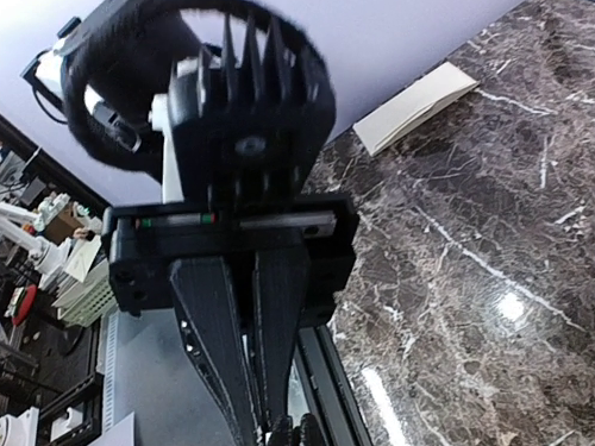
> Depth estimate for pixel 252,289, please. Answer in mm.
I'd say 139 millimeters.
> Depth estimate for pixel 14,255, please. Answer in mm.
I'd say 2866 millimeters.
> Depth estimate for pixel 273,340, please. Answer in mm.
I'd say 131 millimeters.
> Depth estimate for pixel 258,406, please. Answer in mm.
I'd say 122 millimeters.
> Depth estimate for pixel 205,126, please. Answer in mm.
I'd say 82 millimeters.
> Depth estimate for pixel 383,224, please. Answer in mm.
I'd say 554 millimeters.
